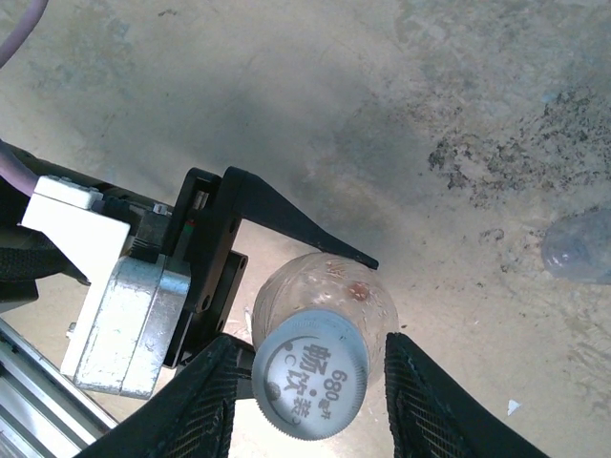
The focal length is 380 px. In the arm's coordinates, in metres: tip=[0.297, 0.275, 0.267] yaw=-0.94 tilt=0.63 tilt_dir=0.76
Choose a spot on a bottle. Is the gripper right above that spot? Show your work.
Bottle: pixel (576, 248)
Going straight down, the gripper lands at: (312, 353)
Offset right in the picture ≈ 0.193 m
Offset up in the picture ≈ 0.041 m
Picture right, in the arm's axes = (cos(yaw), sin(yaw)) = (cos(-0.94), sin(-0.94)) = (0.590, -0.808)
Picture up, in the arm's axes = (-sin(yaw), cos(yaw)) = (0.808, 0.590)
Move = offset right · picture right + offset up · picture up = 0.193 · (0.590, -0.808) + 0.041 · (0.808, 0.590) = (0.147, -0.132) m
Target = tip + move = (0.297, 0.275) + (0.147, -0.132) = (0.444, 0.143) m
Length of the move = √(0.147² + (-0.132)²) = 0.198 m
Lined up (within 0.02 m)? 0.198 ≥ 0.02, so no
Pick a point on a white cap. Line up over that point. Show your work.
White cap: pixel (310, 366)
Going straight down, the gripper lands at: (312, 353)
Offset right in the picture ≈ 0.000 m
Offset up in the picture ≈ -0.004 m
Picture right, in the arm's axes = (cos(yaw), sin(yaw)) = (cos(-0.94), sin(-0.94)) = (0.590, -0.808)
Picture up, in the arm's axes = (-sin(yaw), cos(yaw)) = (0.808, 0.590)
Move = offset right · picture right + offset up · picture up = 0.000 · (0.590, -0.808) + (-0.004) · (0.808, 0.590) = (-0.003, -0.002) m
Target = tip + move = (0.297, 0.275) + (-0.003, -0.002) = (0.294, 0.273) m
Length of the move = √((-0.003)² + (-0.002)²) = 0.004 m
Lined up before the move (within 0.02 m)? 0.004 < 0.02, so yes
